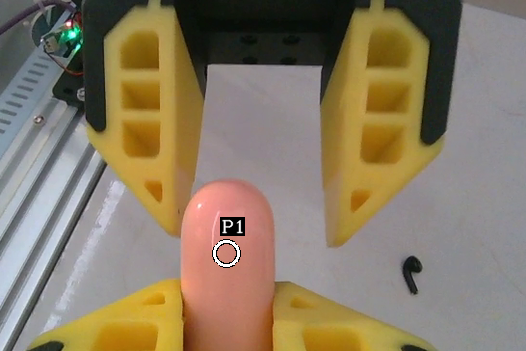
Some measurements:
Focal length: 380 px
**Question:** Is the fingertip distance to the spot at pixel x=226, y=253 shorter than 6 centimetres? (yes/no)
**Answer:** yes

